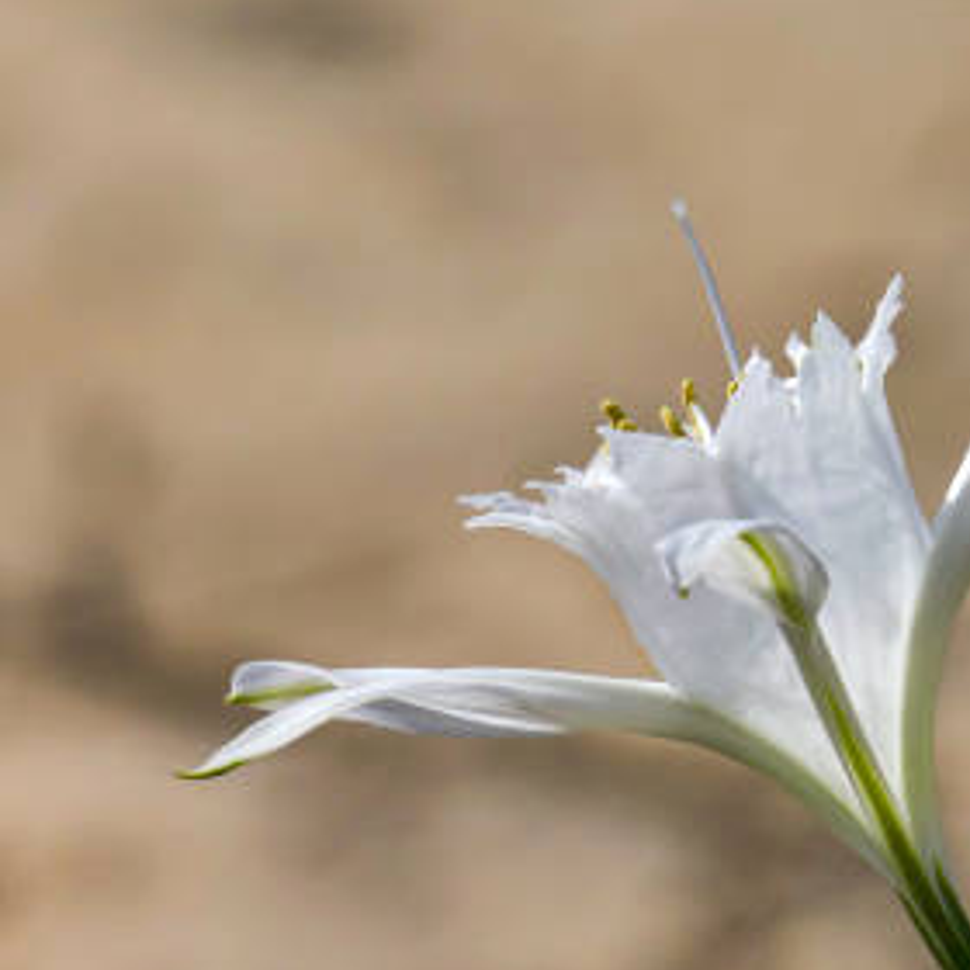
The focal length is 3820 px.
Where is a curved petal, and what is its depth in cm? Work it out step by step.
Location: (504, 711)
Endpoints: (233, 684), (857, 808)
Span in pixels = sqrt((857 - 233)**2 + (808 - 684)**2) = 636 px
Physical span ~ 5.8 cm
Depth = focal length * physical span / span in pixels = 3820 * 5.8 / 636 = 34.8 cm
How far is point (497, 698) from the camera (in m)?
0.345
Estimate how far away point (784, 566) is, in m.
0.328
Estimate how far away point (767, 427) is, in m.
0.338
